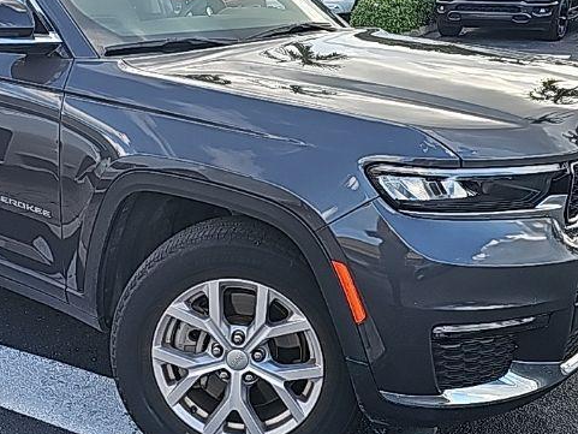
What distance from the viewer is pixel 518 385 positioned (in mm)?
2631

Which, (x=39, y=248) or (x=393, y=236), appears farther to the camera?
(x=39, y=248)

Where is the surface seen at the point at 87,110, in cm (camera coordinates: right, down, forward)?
(-70, -37, 295)

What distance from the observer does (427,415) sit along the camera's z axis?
8.47 feet

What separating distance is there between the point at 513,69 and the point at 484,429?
4.34ft

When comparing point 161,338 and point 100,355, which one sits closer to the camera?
point 161,338

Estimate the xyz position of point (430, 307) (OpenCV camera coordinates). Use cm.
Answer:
(39, 25, 246)

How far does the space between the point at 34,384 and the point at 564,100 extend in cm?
225

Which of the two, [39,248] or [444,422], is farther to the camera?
[39,248]

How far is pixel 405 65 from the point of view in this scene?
3.22 metres

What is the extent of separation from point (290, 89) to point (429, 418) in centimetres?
108

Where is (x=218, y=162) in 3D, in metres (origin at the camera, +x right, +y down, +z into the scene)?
(-0.22, -0.17, 2.65)

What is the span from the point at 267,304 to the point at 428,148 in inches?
27.4

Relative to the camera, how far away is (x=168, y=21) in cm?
344

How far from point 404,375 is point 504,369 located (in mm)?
310

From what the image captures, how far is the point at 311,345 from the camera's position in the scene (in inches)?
107

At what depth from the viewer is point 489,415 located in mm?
2647

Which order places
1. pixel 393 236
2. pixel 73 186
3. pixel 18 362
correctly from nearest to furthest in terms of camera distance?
pixel 393 236
pixel 73 186
pixel 18 362

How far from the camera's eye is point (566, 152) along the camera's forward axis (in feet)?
8.60

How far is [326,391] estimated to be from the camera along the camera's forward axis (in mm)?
2712

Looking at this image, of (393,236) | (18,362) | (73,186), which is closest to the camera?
(393,236)

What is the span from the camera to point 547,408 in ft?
11.3

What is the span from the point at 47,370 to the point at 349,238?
1708mm
